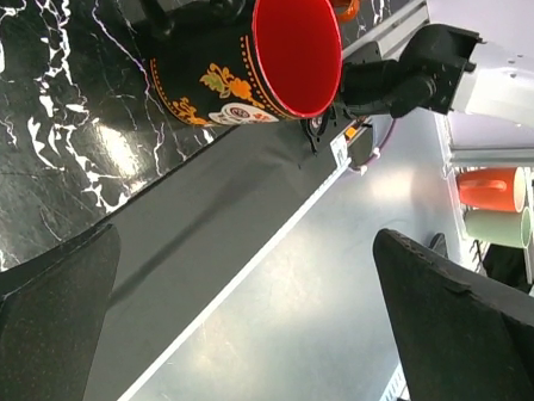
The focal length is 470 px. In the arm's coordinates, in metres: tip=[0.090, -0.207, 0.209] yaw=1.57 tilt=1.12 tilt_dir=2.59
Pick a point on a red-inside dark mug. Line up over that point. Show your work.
Red-inside dark mug: pixel (246, 55)
Spot straight below the gripper: (4, 206)
Error right in the image ≈ 0.106 m
Error up in the image ≈ 0.097 m
Image right, in the arm's axes = (cos(yaw), sin(yaw)) = (cos(1.57), sin(1.57)) = (0.001, 1.000)
Image up, in the arm's axes = (-sin(yaw), cos(yaw)) = (-1.000, 0.001)
Move = error right · image right + error up · image up = 0.106 · (0.001, 1.000) + 0.097 · (-1.000, 0.001) = (-0.097, 0.106) m
New position = tip + move = (0.090, -0.207) + (-0.097, 0.106) = (-0.007, -0.101) m
Distance to move = √((-0.097)² + 0.106²) = 0.144 m
Lined up to begin with (within 0.02 m)? 0.144 ≥ 0.02, so no
